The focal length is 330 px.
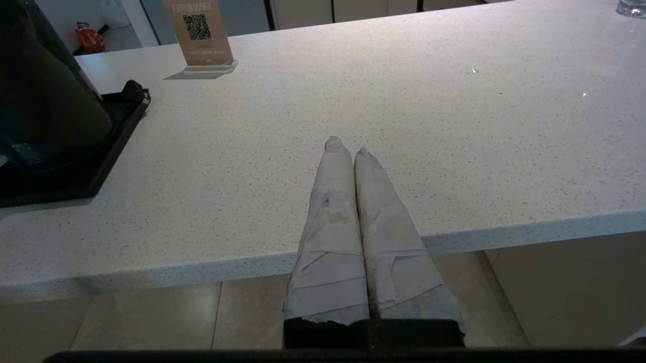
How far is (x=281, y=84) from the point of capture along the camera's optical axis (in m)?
0.557

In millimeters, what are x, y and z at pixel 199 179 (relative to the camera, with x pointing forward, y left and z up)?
(403, 157, 3)

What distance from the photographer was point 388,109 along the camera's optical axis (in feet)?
1.559

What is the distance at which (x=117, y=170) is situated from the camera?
1.421 ft

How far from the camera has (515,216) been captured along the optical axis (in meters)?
0.328

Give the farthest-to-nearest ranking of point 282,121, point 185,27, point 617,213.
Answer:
point 185,27 → point 282,121 → point 617,213

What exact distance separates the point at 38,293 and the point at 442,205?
0.430 m

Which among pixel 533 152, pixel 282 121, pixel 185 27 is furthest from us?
pixel 185 27

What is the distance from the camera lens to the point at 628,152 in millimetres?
372

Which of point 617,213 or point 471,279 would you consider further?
point 471,279

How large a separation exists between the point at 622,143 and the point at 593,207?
12.5 cm

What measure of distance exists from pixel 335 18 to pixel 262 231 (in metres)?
1.805

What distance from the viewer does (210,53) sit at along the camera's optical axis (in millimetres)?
612

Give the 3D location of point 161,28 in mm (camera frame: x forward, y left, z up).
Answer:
(1702, 866, 812)

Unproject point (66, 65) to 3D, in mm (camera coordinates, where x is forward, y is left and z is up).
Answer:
(399, 321, 145)

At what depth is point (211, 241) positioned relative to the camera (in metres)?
0.336

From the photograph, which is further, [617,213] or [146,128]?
[146,128]

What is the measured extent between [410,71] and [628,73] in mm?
319

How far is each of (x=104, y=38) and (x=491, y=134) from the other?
3.915 metres

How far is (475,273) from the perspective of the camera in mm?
1124

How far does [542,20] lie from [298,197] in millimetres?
638

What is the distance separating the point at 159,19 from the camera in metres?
1.678

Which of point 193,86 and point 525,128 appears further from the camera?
point 193,86
